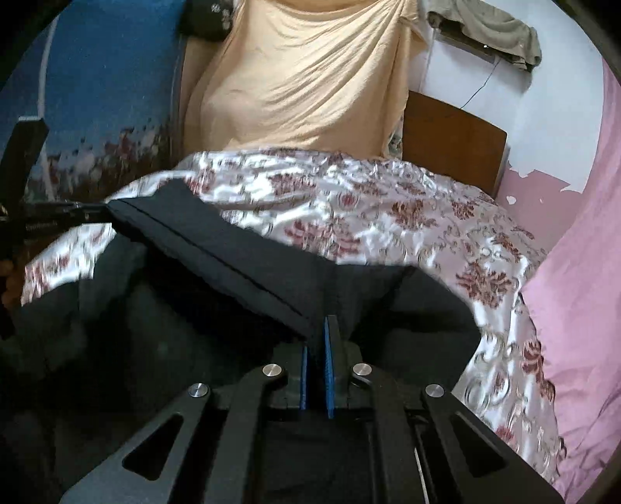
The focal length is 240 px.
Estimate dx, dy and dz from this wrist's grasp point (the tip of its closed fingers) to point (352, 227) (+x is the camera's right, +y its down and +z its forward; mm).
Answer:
(94, -117, 416)

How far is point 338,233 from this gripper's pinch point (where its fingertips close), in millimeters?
405

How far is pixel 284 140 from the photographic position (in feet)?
3.16

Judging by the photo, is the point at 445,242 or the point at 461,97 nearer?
the point at 445,242

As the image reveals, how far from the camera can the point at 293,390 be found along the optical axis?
0.07 metres

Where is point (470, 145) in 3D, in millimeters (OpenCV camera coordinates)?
(1002, -739, 1128)

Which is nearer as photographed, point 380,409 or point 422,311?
point 380,409

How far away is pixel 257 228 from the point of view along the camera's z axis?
1.530ft

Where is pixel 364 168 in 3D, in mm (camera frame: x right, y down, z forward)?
(249, -442, 1050)

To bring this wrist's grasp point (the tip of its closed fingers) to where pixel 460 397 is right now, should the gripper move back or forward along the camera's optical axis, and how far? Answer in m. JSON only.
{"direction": "forward", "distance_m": 0.113}

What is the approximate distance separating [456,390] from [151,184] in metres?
0.74

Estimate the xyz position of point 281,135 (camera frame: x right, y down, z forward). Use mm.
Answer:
(-137, -584, 982)

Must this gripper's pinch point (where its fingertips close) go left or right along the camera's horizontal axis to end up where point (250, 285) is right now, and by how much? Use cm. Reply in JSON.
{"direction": "left", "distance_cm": 3.4}

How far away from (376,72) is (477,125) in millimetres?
722

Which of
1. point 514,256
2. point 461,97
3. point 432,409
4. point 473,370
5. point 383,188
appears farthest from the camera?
point 461,97

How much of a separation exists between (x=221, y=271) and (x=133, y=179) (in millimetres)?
1133

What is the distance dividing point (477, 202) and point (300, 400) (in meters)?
1.22

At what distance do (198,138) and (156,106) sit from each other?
0.33 m

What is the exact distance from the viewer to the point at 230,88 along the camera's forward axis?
3.096 feet

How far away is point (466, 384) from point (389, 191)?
0.75 metres

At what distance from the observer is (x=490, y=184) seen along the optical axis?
1.19m

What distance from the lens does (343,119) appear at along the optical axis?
1011mm

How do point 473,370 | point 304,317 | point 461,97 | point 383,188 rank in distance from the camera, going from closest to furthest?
point 304,317, point 473,370, point 383,188, point 461,97

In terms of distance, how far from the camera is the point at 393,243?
51.6 centimetres

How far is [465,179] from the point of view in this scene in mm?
1238

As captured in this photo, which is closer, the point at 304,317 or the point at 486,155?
the point at 304,317

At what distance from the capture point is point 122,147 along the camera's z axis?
2.272 feet
